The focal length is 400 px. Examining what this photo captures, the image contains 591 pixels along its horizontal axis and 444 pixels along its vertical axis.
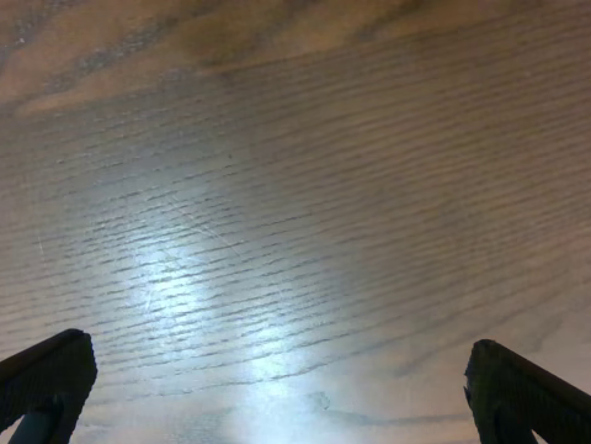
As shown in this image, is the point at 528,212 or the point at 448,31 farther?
the point at 528,212

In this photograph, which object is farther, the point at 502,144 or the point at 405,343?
the point at 405,343

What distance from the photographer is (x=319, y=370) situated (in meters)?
0.23

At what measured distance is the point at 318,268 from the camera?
0.20 metres

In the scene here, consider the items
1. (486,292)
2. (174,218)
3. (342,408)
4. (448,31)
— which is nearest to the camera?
(448,31)

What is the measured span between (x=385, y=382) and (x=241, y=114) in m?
0.17

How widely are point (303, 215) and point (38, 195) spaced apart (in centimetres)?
12.3

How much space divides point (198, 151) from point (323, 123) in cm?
5.6

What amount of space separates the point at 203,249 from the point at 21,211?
0.09 meters

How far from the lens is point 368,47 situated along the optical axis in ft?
0.54

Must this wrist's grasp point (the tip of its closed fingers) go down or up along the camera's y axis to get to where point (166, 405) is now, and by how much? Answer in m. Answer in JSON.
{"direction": "down", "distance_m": 0.073}

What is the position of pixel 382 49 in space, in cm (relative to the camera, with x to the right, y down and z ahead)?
(3.6, -7.1, 16.5)

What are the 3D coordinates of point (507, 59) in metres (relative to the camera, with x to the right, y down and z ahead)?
(0.089, -0.068, 0.170)

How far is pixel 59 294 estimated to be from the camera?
0.20 meters

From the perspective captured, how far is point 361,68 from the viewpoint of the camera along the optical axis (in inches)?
6.59

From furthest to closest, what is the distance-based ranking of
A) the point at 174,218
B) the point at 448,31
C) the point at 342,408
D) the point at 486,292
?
the point at 342,408 → the point at 486,292 → the point at 174,218 → the point at 448,31

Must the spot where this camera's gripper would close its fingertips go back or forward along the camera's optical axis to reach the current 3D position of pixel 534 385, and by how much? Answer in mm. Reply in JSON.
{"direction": "back", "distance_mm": 20}

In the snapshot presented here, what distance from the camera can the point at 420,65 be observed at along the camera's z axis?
169 mm

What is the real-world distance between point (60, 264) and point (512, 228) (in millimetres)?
224

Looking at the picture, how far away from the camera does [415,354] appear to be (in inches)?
8.99

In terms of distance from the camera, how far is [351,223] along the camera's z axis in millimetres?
194

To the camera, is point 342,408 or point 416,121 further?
point 342,408

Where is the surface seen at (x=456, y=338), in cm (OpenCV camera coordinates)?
(8.9, 6.5, 22.6)

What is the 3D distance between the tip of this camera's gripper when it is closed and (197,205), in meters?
0.11

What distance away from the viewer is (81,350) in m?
0.09

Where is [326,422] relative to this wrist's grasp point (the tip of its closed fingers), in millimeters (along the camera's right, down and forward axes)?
(24, 87, 149)
